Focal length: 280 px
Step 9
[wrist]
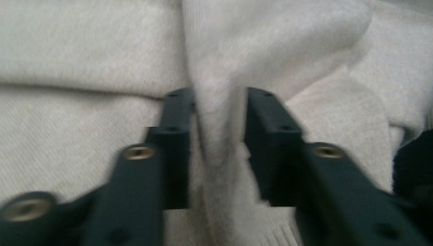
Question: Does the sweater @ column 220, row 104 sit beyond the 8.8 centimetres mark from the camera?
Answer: yes

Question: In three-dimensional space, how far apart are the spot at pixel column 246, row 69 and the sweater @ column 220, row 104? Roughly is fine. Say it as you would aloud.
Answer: three centimetres

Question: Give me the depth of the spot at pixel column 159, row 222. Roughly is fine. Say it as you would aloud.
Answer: six centimetres

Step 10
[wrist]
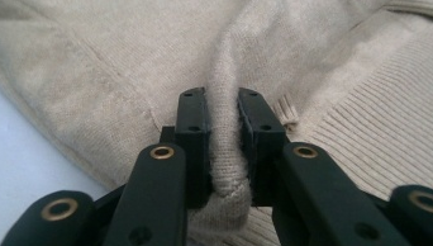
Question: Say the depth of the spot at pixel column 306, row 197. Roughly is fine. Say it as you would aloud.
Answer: six centimetres

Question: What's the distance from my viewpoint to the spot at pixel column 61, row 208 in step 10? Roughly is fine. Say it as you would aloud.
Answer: six centimetres

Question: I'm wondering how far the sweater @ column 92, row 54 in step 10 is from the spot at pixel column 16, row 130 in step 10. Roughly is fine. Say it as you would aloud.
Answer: five centimetres

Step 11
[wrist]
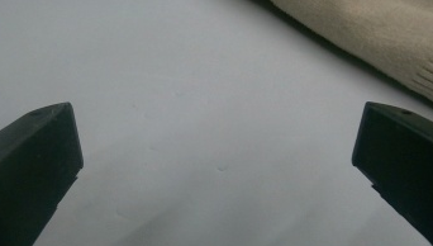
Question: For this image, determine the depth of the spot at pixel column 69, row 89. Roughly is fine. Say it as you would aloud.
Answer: fifteen centimetres

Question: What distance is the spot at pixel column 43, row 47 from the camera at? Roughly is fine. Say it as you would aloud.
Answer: seventeen centimetres

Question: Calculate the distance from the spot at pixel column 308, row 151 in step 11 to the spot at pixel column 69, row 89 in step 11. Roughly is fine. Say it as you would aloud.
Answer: thirteen centimetres

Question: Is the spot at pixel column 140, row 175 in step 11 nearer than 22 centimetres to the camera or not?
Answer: yes

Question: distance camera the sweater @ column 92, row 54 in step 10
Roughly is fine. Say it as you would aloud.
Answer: eleven centimetres

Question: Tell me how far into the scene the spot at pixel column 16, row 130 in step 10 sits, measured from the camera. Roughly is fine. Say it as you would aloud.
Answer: eleven centimetres

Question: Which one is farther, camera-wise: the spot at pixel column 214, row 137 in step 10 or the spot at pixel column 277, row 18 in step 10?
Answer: the spot at pixel column 277, row 18 in step 10

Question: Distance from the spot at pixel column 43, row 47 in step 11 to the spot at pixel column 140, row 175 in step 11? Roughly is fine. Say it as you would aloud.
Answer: twelve centimetres

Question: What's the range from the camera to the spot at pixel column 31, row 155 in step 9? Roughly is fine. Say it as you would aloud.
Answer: twelve centimetres

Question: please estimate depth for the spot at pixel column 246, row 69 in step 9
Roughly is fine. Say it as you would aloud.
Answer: thirteen centimetres

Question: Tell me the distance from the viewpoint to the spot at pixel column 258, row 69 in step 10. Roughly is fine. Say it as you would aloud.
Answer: thirteen centimetres

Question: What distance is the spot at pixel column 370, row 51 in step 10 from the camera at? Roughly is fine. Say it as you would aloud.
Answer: eighteen centimetres

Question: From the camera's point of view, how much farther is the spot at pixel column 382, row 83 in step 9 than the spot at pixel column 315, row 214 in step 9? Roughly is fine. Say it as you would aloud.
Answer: eleven centimetres

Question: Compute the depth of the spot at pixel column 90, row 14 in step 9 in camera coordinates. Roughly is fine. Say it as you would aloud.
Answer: eighteen centimetres

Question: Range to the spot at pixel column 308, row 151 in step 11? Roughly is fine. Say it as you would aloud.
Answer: fourteen centimetres

